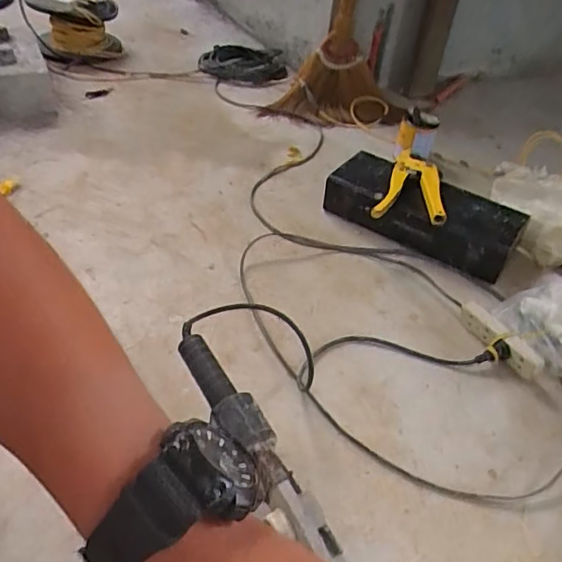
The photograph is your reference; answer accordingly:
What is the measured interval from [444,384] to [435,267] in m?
0.26

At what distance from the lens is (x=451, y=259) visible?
37.57 inches

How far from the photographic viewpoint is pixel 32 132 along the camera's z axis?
48.72 inches

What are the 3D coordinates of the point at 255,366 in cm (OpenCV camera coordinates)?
(-3.7, 12.4, 76.3)

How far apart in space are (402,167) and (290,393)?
1.815 feet

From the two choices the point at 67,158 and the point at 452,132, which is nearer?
the point at 67,158

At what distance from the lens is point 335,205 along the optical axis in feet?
3.50

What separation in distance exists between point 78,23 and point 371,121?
0.88m

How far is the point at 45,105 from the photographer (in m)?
1.25

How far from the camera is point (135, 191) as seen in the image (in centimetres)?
106.0

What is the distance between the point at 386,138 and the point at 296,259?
576 millimetres

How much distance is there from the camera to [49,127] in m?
1.27

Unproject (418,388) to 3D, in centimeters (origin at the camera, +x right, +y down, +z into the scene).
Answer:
(20.1, 15.6, 76.9)

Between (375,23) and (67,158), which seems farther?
(375,23)

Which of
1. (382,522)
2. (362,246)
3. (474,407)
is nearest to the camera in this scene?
(382,522)

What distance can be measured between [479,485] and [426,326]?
265 mm

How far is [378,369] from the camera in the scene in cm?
78.3

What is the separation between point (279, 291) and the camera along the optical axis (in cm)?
89.9

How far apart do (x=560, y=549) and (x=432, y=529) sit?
0.485 ft

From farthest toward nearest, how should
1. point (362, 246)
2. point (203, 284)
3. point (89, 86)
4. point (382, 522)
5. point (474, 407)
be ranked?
point (89, 86) > point (362, 246) > point (203, 284) > point (474, 407) > point (382, 522)

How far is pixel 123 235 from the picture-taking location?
0.96 meters

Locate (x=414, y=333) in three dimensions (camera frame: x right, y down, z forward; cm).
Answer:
(21.2, 8.3, 83.9)

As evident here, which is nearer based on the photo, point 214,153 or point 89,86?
point 214,153
